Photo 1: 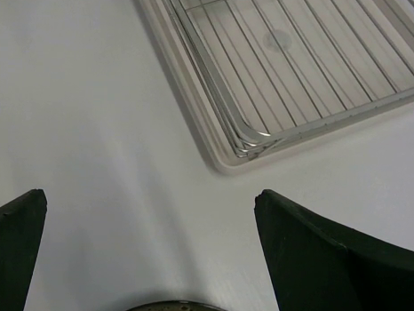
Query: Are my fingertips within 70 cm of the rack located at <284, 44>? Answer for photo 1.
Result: Yes.
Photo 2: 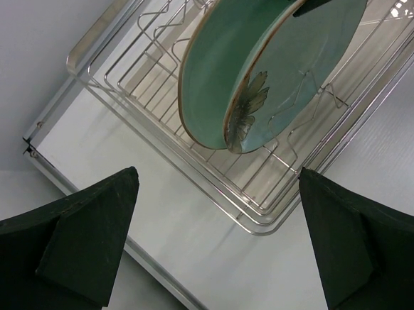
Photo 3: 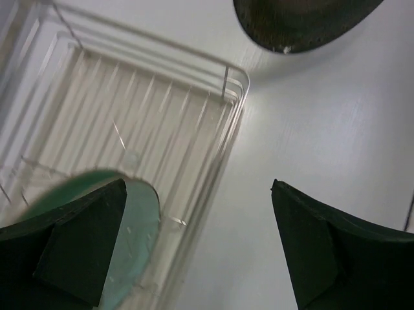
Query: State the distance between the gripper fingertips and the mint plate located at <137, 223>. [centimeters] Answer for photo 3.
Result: 20.4
